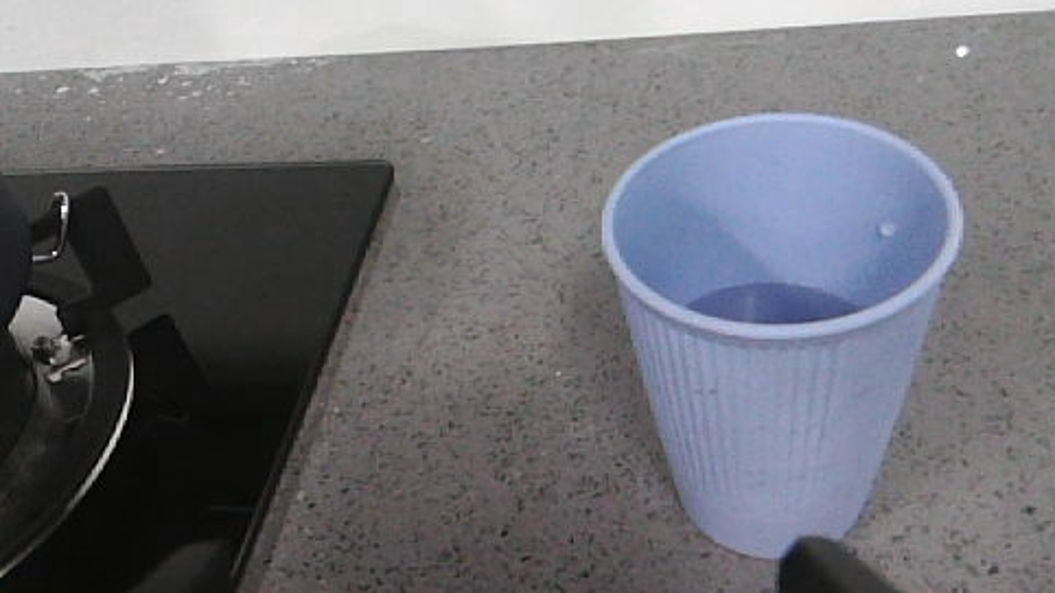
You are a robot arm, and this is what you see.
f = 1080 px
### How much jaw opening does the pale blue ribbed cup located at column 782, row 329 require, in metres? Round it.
~0.07 metres.

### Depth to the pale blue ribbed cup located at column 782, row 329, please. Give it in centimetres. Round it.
~23 centimetres.

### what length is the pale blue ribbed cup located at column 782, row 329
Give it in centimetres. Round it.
~11 centimetres.

